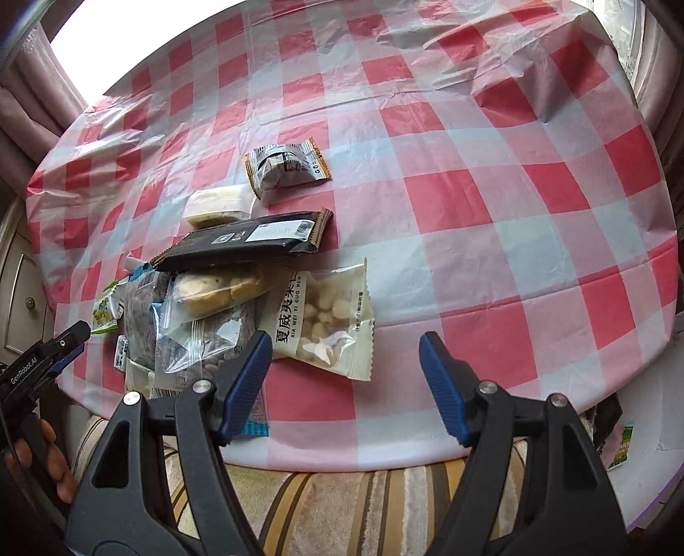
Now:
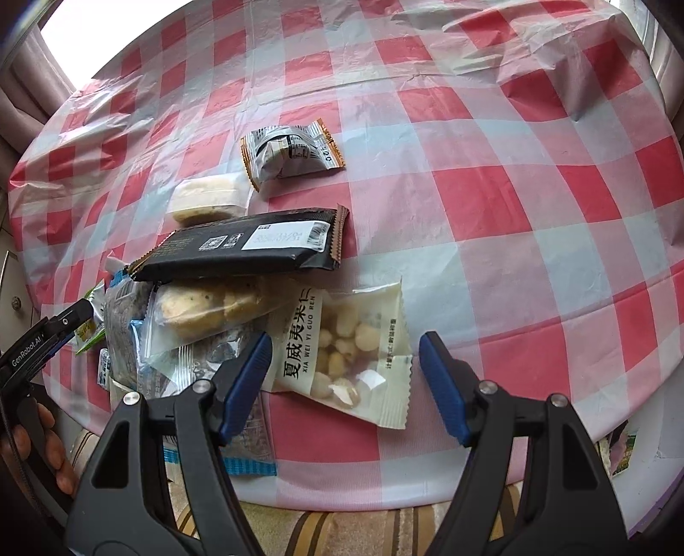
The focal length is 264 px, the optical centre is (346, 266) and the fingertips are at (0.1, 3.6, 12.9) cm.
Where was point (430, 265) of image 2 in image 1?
[398, 253]
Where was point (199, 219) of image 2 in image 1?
[210, 223]
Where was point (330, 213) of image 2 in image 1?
[316, 214]
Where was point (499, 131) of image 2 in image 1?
[467, 139]
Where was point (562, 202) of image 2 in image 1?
[525, 197]
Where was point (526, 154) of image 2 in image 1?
[491, 156]
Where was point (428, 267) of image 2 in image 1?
[396, 255]
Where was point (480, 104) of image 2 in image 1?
[453, 115]
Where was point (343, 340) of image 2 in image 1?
[323, 312]
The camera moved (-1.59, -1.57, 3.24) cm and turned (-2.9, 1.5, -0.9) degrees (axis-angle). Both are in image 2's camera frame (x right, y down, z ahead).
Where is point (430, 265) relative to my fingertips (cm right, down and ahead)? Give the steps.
Match in image 1: (398, 253)
Lens distortion: small
With the camera's turn undone = (398, 253) rotated by (2.9, -1.5, 0.9) degrees = (391, 240)
Shift in x = 391 − 430 = -39 px
Pixels from centre = 391 − 346 = 45 px
Depth = (focal length × move right − pixels from centre × move ahead) / shift = (264 × (-1.59) − 45 × 3.24) / (-39) = (-419.76 − 145.8) / (-39) = -565.56 / (-39) = 14.5 cm
Right of the camera ≈ 4.8 cm
Down from the camera ≈ -0.1 cm
From the fingertips = (right, down, depth) − fingertips = (4.8, -0.1, 14.5) − (0.1, 3.6, 12.9) = (4.7, -3.7, 1.6) cm
Between the fingers? no
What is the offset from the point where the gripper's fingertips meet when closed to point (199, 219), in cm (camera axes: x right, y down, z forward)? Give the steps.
Match in image 1: (210, 223)
Lens distortion: noticeable, but triangulation still works here
With the camera's turn undone = (210, 223) rotated by (2.9, -1.5, 0.9) degrees = (201, 206)
Shift in y = 206 − 219 = -13 px
Pixels from centre = 206 − 266 = -60 px
Depth = (focal length × move down − pixels from centre × move ahead) / shift = (264 × (-1.57) − (-60) × 3.24) / (-13) = (-414.48 − (-194.4)) / (-13) = -220.08 / (-13) = 16.9 cm
Right of the camera ≈ -10.8 cm
Down from the camera ≈ -3.4 cm
From the fingertips = (right, down, depth) − fingertips = (-10.8, -3.4, 16.9) − (0.1, 3.6, 12.9) = (-10.9, -7.0, 4.0) cm
Between the fingers? no
